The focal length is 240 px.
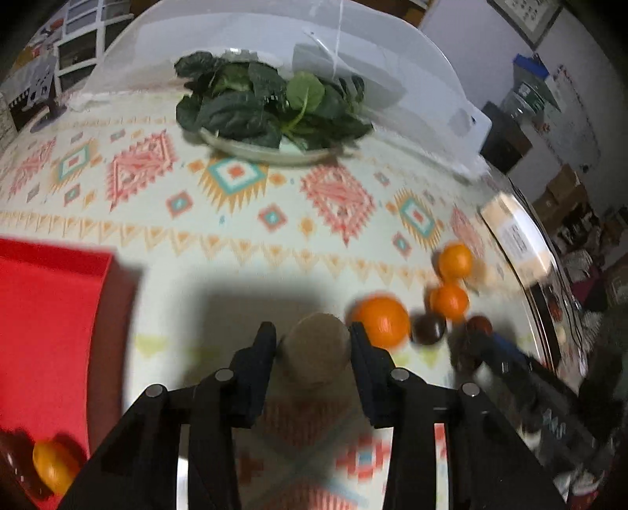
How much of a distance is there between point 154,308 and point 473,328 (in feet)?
0.711

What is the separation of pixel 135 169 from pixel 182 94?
16.8 centimetres

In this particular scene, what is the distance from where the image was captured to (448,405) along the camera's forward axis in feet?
0.202

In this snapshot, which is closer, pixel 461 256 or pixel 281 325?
pixel 281 325

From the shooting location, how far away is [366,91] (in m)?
0.238

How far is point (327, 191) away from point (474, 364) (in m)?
0.191

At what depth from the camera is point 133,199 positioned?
0.456 feet

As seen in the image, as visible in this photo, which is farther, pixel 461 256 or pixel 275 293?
pixel 461 256

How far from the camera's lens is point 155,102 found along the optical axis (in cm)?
20.5

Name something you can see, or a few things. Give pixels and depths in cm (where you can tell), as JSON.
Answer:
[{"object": "orange", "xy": [55, 467]}, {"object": "dark round fruit", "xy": [428, 330], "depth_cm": 14.1}, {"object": "red tray", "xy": [51, 314]}]

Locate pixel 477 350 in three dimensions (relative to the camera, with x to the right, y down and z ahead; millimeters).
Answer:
(114, 58, 131)

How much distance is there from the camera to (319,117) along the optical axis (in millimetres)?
182

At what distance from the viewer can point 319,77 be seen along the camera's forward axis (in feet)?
0.611

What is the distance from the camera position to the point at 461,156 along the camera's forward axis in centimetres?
30.2

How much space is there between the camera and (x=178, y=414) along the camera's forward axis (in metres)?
0.061

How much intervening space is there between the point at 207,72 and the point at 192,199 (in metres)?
0.140

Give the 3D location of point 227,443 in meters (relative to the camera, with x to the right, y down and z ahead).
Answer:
(-0.022, 0.046, 0.047)

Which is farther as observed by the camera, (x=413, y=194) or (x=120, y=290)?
(x=413, y=194)
